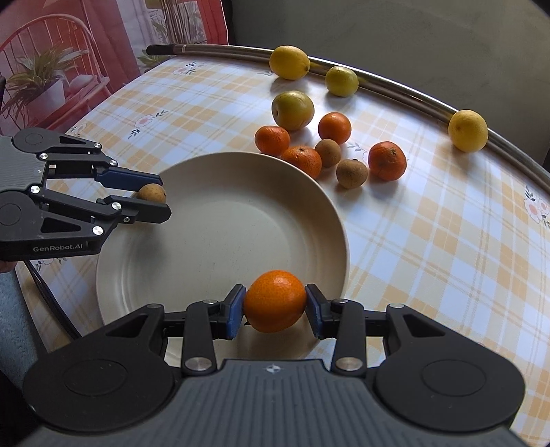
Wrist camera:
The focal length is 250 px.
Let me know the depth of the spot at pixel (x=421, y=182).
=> It's roughly 23.1 centimetres from the lens.
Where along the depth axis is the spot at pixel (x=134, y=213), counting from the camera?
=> Approximately 16.6 centimetres.
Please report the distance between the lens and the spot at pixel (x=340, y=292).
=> It's roughly 15.4 centimetres from the lens.
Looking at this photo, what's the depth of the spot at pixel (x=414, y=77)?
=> Close to 100.5 centimetres.
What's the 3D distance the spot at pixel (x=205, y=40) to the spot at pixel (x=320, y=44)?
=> Estimated: 73.3 centimetres.
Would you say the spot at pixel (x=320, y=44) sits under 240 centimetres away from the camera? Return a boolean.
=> true
